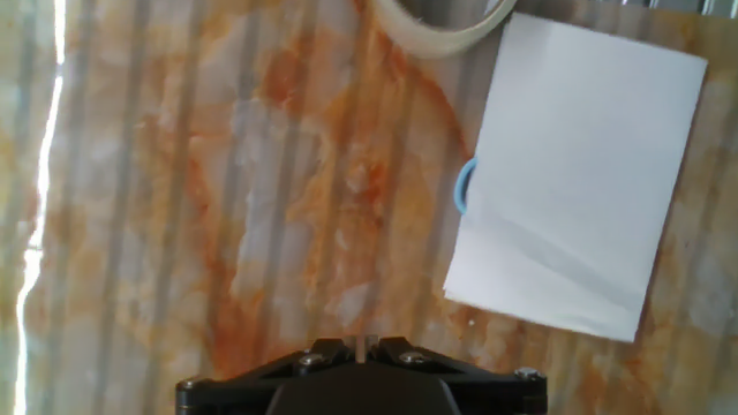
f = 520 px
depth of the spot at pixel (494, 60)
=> 38.1 centimeters.
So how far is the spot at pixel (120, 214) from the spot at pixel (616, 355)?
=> 39.5 centimeters.
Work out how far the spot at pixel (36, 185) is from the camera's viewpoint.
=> 39.3 centimeters.
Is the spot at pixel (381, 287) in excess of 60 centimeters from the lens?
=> No.
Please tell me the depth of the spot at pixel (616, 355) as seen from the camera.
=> 40.7 centimeters.
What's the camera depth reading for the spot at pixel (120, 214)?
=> 39.6 centimeters.
